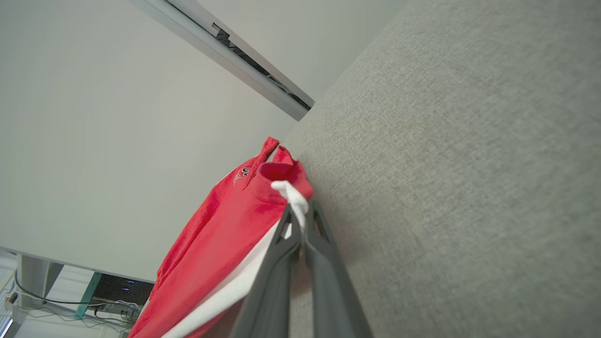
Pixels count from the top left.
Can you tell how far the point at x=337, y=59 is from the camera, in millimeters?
552
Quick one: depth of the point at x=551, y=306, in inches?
2.7
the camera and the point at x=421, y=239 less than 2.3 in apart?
no
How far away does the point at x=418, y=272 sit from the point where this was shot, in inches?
4.0
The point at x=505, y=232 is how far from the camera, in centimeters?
8.5
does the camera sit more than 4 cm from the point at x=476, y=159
yes
